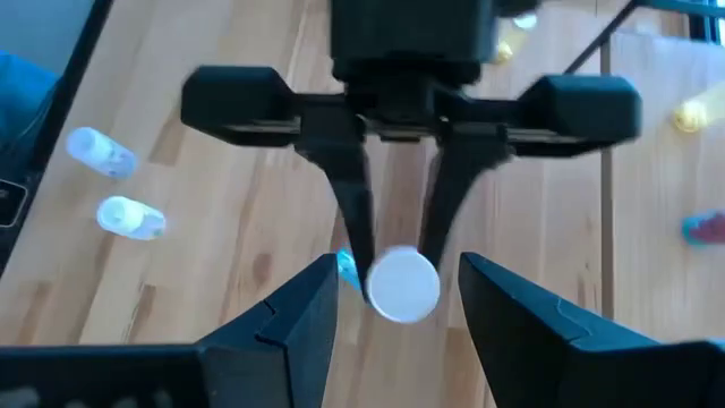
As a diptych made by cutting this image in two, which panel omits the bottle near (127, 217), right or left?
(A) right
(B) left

A

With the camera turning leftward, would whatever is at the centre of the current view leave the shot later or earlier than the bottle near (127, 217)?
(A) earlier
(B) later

A

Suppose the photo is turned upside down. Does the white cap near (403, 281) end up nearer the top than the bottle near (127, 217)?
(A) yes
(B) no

A

